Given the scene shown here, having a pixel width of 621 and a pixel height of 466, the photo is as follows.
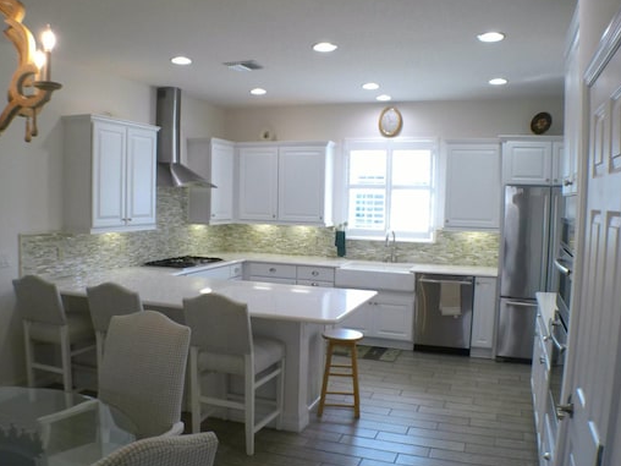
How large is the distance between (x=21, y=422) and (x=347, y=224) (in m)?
4.96

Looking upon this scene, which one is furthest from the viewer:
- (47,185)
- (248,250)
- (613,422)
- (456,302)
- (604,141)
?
(248,250)

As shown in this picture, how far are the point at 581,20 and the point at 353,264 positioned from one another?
4440 mm

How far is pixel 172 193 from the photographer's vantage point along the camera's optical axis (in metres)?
6.21

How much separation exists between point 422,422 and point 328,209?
3.10 metres

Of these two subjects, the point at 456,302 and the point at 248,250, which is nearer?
the point at 456,302

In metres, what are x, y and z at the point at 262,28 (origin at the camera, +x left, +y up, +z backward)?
(0.31, 1.31, -3.70)

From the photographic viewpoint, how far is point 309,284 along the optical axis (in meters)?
6.27

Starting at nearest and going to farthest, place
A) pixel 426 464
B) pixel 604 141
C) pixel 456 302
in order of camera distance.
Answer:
pixel 604 141 < pixel 426 464 < pixel 456 302

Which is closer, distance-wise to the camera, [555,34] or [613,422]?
[613,422]

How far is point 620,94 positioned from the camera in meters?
1.38

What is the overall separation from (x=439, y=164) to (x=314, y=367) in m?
3.24

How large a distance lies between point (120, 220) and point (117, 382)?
2.55m

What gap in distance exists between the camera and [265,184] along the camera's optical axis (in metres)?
6.74

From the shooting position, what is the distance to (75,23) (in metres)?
3.63

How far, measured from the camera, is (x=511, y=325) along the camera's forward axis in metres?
5.66

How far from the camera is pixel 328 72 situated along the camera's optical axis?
4994mm

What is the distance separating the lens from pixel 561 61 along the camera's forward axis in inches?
179

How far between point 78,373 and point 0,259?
1.07 metres

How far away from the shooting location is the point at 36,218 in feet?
14.5

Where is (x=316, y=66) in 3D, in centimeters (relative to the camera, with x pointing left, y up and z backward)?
(-4, 137, -476)

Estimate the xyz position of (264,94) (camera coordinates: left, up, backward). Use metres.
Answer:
(0.49, 1.48, -6.14)

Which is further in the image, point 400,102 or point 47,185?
point 400,102
